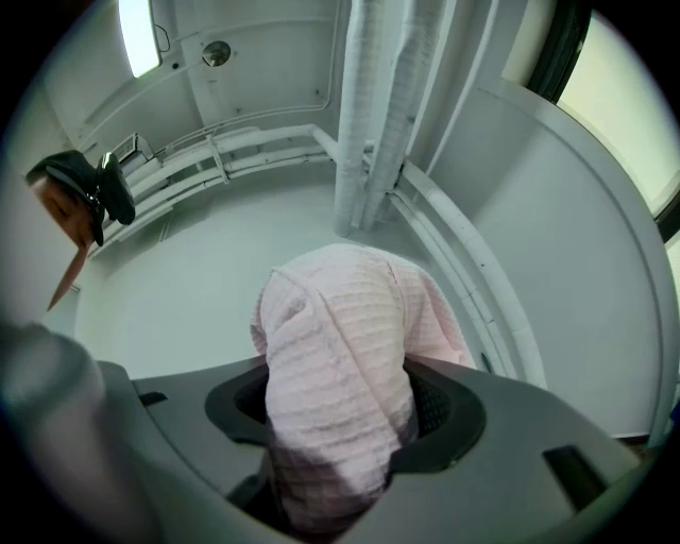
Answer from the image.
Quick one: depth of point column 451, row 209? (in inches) 24.5 in.
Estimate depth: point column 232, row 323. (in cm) 82.8 cm.
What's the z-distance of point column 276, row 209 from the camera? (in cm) 127.3 cm.
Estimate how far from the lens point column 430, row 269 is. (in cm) 110.4 cm.
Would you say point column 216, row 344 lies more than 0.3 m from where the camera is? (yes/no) Yes.
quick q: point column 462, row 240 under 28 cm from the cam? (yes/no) No.
